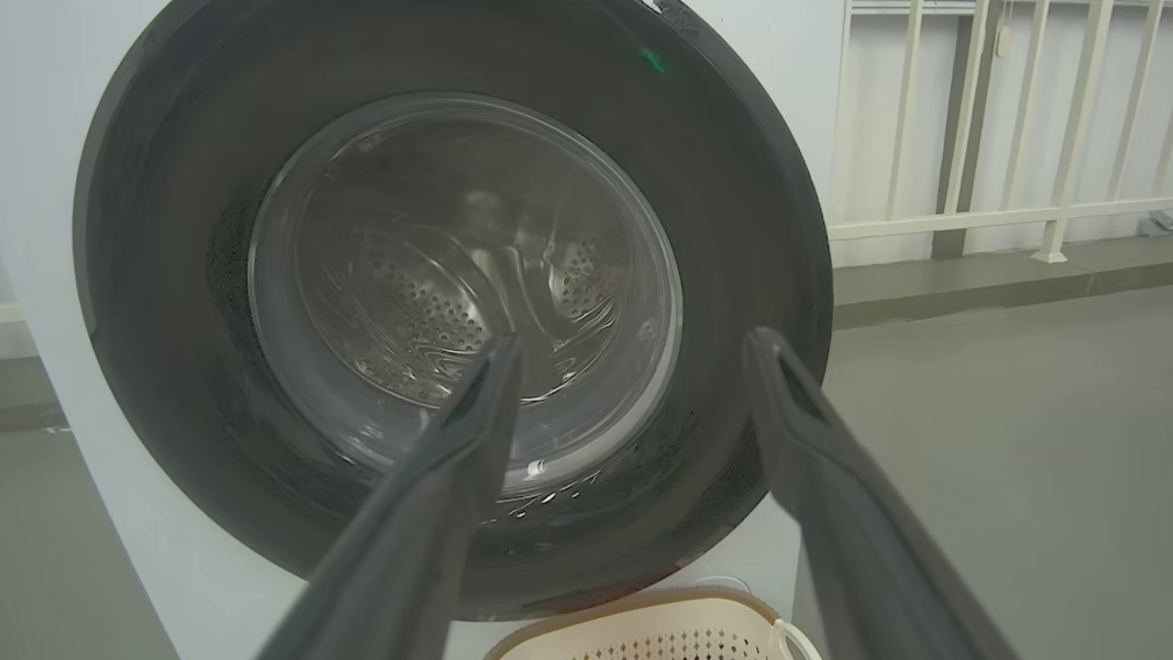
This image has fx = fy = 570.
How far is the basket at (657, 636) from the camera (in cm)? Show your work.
True size ≈ 26.2 cm
Edges: (507, 636), (806, 636)
Size in the image = 806 − 507 = 299 px
Depth = focal length × true size ÷ size in the image = 570 × 26.2 ÷ 299 = 49.9 cm
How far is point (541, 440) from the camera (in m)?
0.478
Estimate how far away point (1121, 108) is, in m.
1.555
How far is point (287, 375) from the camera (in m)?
0.418
